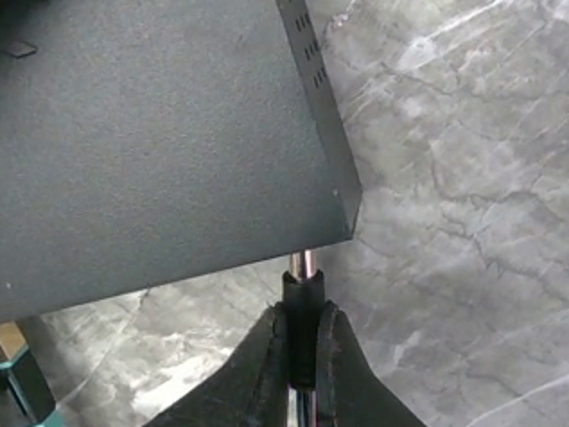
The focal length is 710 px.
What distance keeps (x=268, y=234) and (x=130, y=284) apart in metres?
0.028

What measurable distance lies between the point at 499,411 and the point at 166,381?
0.253 ft

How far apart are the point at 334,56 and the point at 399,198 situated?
3.1 cm

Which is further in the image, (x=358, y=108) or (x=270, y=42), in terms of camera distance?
(x=358, y=108)

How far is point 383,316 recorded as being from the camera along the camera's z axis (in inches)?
5.93

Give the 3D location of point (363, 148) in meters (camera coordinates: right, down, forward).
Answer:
(0.016, -0.013, 0.138)

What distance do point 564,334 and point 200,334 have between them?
80 millimetres

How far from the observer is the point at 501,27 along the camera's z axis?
0.126m

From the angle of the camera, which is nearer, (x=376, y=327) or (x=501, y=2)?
(x=501, y=2)

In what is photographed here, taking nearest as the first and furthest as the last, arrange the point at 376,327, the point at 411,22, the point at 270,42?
the point at 270,42
the point at 411,22
the point at 376,327

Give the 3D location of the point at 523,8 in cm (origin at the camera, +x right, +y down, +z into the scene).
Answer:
(4.3, -3.7, 12.4)

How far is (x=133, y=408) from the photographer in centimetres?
17.1

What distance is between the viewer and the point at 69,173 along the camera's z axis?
121mm

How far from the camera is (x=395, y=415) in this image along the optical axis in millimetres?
85

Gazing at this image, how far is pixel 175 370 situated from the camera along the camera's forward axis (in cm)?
16.5

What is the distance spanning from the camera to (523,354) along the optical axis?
0.487 feet

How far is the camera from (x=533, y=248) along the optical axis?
14.0cm

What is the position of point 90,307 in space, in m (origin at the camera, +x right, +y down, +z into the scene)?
(-0.044, 0.021, 0.162)

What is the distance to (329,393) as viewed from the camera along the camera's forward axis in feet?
0.308

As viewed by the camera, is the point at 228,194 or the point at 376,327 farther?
the point at 376,327

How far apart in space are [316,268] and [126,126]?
5.3 centimetres

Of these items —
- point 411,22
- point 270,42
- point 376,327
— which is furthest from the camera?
point 376,327

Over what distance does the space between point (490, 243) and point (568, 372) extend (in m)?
0.035
